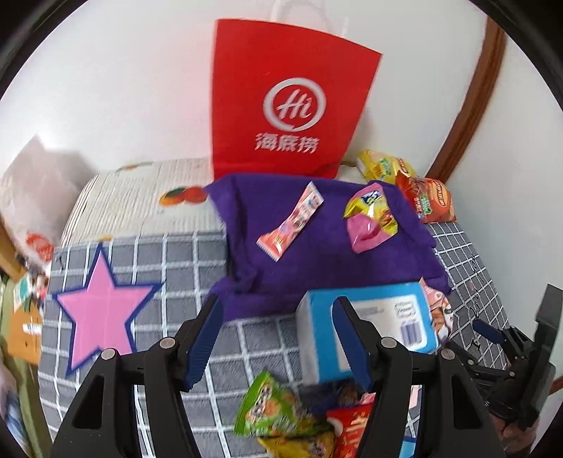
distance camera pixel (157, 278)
around 23.4 cm

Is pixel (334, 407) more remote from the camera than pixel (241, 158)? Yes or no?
no

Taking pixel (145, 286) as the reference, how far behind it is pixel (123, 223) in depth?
around 4.7 cm

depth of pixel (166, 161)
around 37.8 cm

